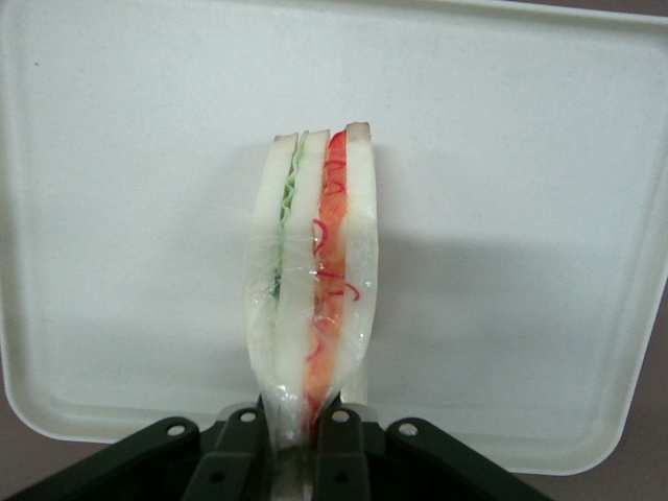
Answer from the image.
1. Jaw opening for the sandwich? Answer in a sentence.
The real width of the sandwich is roughly 4.7 centimetres.
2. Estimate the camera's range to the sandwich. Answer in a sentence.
In this image, the depth of the sandwich is roughly 13.9 centimetres.
